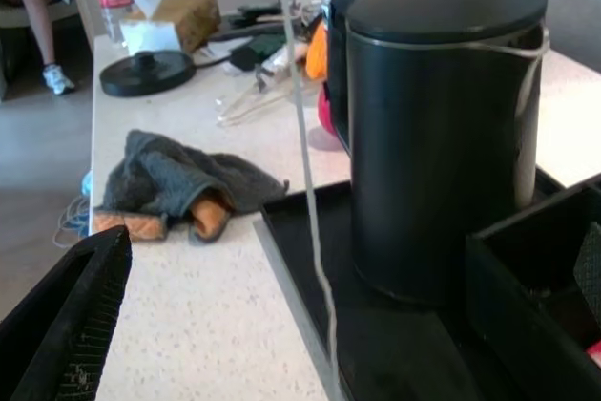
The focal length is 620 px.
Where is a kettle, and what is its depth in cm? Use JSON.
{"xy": [445, 37], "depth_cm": 32.8}
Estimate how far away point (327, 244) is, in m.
0.51
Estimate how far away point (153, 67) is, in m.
0.88
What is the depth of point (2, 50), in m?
3.81
